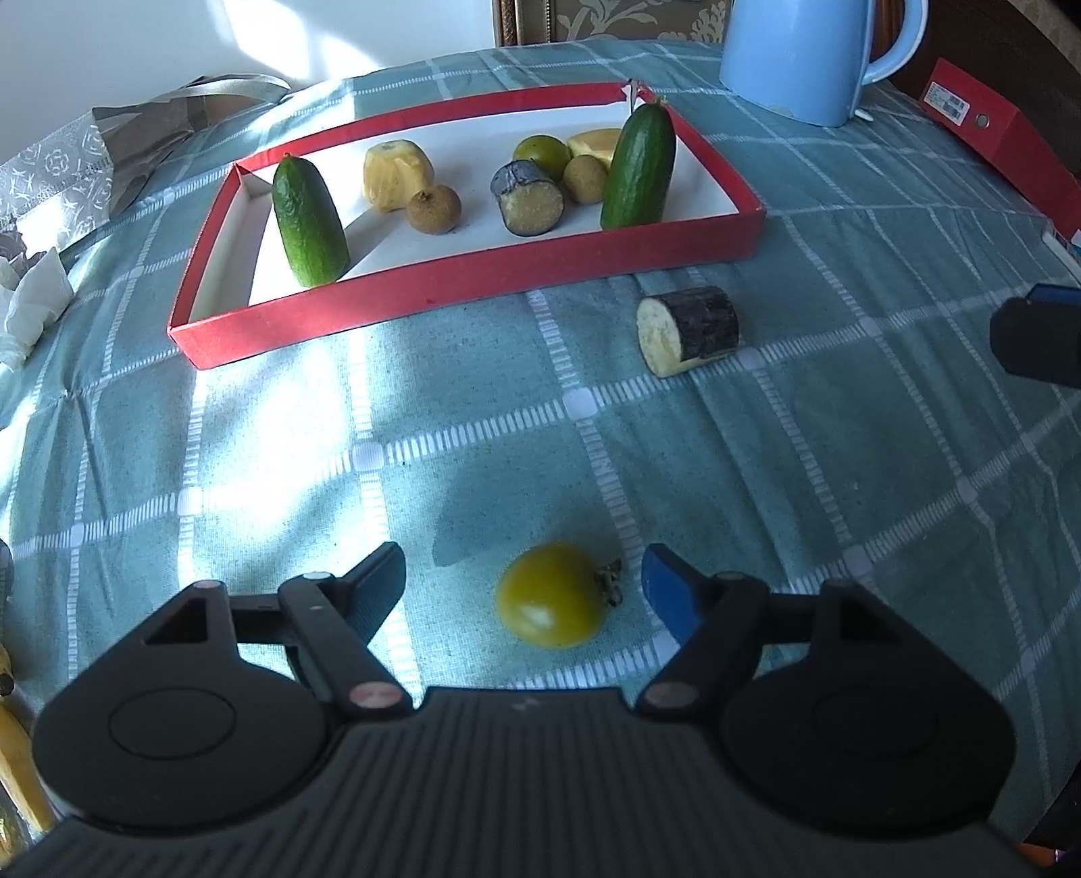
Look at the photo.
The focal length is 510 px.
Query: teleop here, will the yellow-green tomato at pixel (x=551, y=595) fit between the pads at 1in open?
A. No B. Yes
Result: A.
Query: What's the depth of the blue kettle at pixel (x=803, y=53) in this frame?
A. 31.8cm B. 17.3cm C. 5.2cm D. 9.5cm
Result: A.
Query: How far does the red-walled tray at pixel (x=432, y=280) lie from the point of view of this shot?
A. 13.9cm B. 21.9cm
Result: B.
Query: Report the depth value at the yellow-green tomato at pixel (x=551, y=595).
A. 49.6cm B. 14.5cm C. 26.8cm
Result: B.
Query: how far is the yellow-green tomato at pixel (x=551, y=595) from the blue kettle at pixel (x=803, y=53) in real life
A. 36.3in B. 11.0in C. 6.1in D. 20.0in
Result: D.
